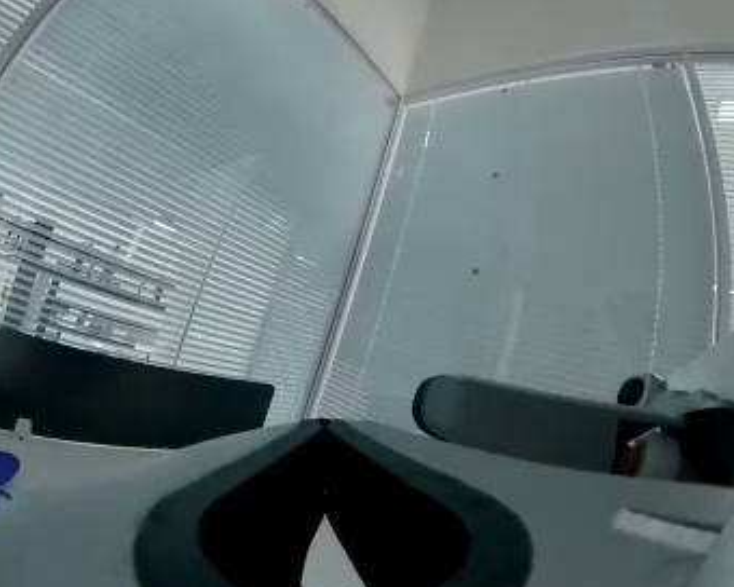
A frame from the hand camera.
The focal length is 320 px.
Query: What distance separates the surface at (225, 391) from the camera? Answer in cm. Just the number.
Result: 89.2
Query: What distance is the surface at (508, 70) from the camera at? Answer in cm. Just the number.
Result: 115.5
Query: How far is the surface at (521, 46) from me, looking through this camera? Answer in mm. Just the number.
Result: 1182
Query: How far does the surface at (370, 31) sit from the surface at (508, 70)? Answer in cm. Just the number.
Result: 64.2
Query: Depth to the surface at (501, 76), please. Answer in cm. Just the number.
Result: 116.8
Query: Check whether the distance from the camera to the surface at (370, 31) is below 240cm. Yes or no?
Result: Yes.
